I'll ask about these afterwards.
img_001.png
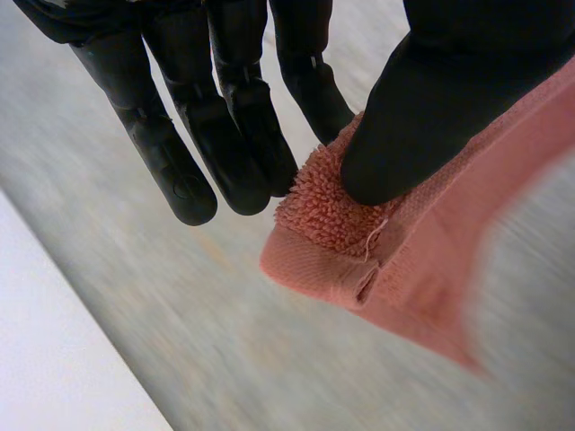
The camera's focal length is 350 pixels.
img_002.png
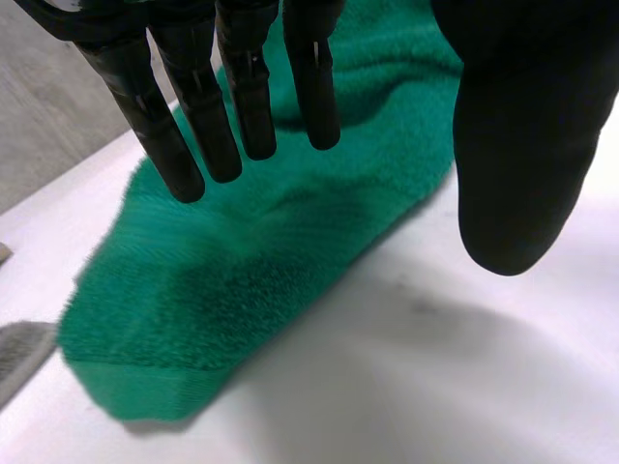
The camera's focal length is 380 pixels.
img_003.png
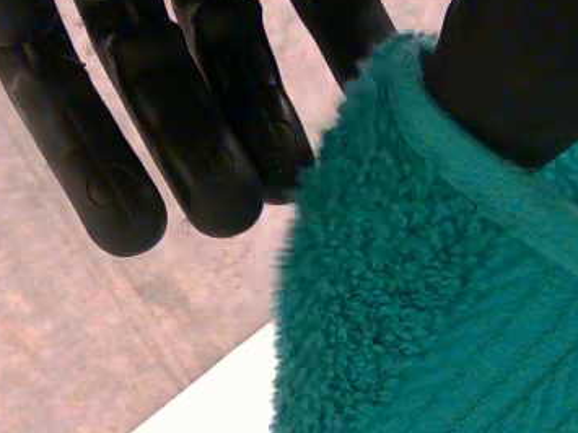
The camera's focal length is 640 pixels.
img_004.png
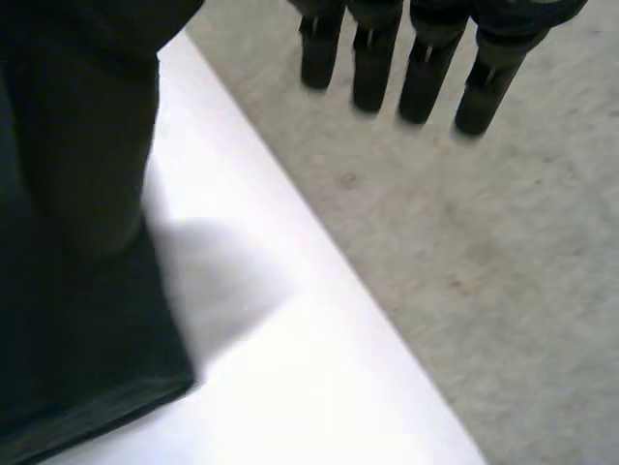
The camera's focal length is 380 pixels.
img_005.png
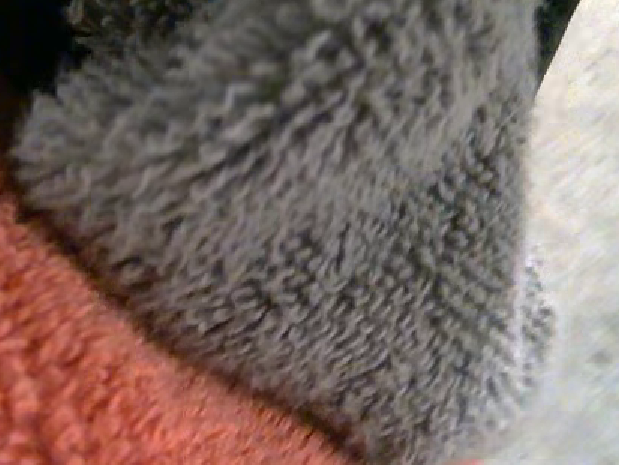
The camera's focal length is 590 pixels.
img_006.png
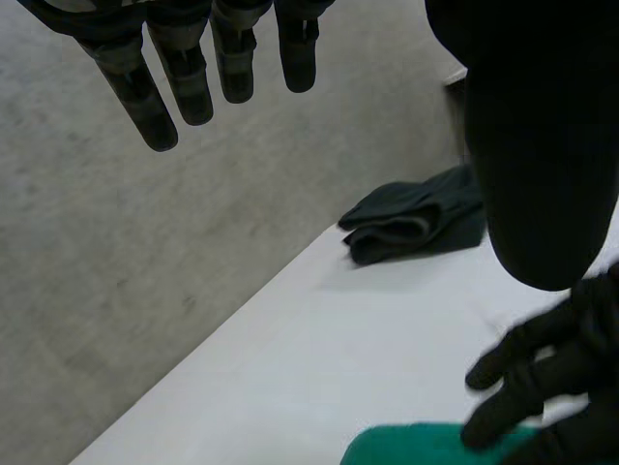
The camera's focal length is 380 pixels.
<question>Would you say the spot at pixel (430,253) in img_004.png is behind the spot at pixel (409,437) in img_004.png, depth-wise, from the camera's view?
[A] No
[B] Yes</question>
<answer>[B] Yes</answer>
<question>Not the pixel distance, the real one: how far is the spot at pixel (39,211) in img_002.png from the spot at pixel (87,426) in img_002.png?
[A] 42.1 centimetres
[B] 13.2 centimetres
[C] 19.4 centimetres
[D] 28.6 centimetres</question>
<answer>[A] 42.1 centimetres</answer>
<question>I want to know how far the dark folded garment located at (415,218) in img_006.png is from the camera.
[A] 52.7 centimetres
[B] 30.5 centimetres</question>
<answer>[A] 52.7 centimetres</answer>
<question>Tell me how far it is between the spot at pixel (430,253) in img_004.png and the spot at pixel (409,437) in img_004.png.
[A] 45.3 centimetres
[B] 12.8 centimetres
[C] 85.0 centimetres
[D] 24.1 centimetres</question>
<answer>[D] 24.1 centimetres</answer>
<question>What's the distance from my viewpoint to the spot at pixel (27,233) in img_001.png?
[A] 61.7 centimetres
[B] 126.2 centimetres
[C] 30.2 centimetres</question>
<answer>[A] 61.7 centimetres</answer>
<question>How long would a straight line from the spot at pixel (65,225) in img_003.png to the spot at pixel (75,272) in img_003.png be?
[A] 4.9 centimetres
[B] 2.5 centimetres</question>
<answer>[A] 4.9 centimetres</answer>
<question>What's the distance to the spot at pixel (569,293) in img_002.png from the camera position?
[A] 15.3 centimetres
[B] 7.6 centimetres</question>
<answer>[A] 15.3 centimetres</answer>
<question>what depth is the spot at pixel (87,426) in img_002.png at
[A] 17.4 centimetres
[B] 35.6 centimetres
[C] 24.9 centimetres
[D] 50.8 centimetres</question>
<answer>[A] 17.4 centimetres</answer>
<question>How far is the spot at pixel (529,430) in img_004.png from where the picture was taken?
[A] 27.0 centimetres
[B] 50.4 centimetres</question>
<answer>[B] 50.4 centimetres</answer>
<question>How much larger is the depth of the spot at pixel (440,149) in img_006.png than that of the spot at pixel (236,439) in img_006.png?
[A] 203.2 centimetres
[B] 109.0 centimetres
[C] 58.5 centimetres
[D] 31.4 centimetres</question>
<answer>[B] 109.0 centimetres</answer>
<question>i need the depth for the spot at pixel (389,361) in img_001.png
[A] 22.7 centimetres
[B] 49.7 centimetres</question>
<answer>[B] 49.7 centimetres</answer>
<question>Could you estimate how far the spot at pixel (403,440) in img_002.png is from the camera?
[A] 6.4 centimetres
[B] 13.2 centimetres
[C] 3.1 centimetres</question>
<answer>[B] 13.2 centimetres</answer>
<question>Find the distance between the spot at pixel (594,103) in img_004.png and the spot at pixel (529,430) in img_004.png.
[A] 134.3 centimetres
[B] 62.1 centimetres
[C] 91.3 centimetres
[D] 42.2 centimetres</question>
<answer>[D] 42.2 centimetres</answer>
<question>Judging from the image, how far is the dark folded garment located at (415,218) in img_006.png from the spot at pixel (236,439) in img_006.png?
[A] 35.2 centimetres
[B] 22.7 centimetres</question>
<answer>[A] 35.2 centimetres</answer>
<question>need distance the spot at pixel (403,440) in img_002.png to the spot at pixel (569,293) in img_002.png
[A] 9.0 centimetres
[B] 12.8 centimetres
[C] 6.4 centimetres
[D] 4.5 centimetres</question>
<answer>[A] 9.0 centimetres</answer>
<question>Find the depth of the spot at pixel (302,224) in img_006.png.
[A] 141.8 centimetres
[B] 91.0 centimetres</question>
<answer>[B] 91.0 centimetres</answer>
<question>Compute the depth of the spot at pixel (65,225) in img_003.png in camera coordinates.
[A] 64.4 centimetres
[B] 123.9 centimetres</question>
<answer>[A] 64.4 centimetres</answer>
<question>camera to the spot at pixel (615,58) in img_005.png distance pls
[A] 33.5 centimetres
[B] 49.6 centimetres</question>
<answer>[B] 49.6 centimetres</answer>
